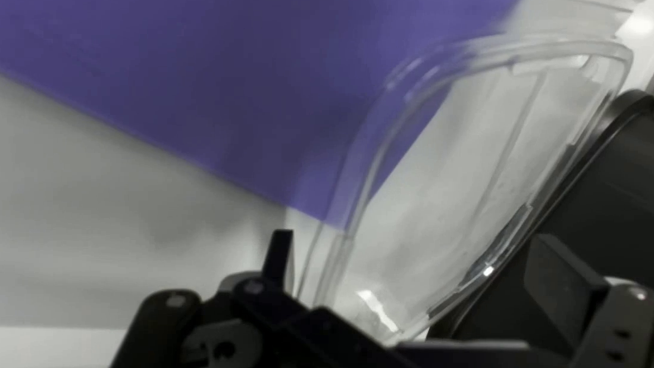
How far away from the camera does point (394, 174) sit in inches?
8.10

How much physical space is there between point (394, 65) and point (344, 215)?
6.8 centimetres

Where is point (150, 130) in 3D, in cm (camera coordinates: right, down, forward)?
(-4.9, -1.5, 12.2)

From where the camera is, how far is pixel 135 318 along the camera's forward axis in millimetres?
101

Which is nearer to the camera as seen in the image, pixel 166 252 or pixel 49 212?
pixel 49 212

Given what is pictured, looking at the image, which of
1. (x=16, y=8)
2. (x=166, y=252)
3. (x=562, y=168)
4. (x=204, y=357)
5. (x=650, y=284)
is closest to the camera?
(x=16, y=8)

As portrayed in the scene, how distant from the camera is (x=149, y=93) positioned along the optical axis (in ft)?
0.38

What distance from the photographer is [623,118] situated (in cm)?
33.8

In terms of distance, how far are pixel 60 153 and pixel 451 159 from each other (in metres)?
0.18

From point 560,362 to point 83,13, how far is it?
0.421ft

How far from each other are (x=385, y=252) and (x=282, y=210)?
8.8 cm

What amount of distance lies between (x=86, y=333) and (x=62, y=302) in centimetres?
1.7

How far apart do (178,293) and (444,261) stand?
8.70 inches

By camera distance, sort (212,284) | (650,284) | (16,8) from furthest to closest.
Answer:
(650,284) > (212,284) > (16,8)

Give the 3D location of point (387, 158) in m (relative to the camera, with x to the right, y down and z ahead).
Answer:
(0.027, -0.011, 0.195)

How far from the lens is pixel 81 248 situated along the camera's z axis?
5.01 inches

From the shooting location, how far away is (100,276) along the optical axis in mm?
136

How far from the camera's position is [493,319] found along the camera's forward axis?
1.108 feet

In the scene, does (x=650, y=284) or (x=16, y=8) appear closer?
(x=16, y=8)

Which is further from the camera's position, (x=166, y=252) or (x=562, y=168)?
(x=562, y=168)

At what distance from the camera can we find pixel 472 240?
1.011ft

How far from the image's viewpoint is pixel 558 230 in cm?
33.4

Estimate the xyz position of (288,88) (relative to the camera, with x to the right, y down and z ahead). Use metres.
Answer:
(-0.012, -0.031, 0.142)
